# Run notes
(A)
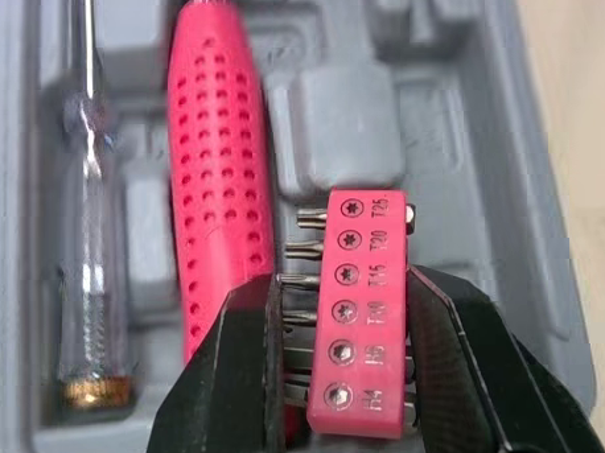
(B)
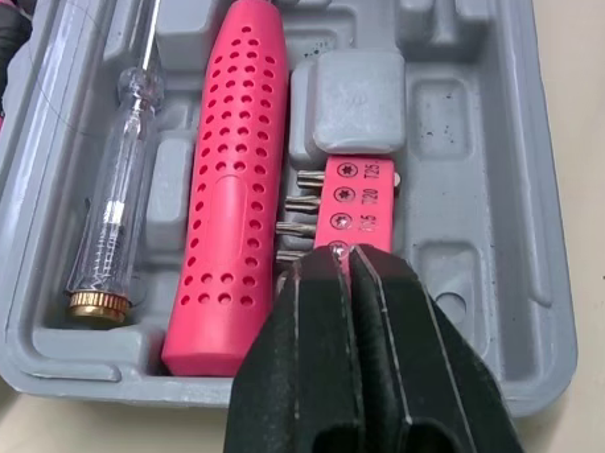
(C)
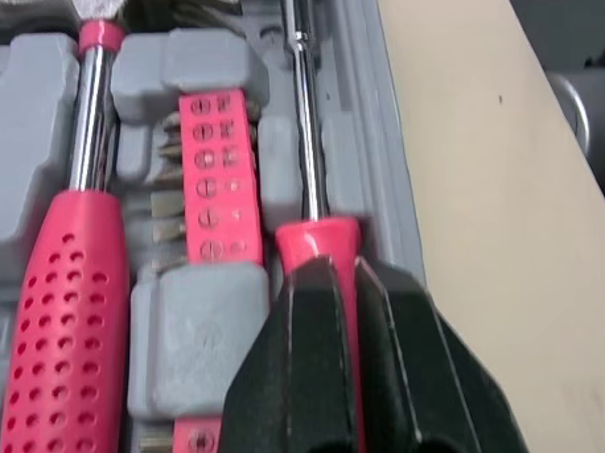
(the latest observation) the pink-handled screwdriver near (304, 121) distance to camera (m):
0.12
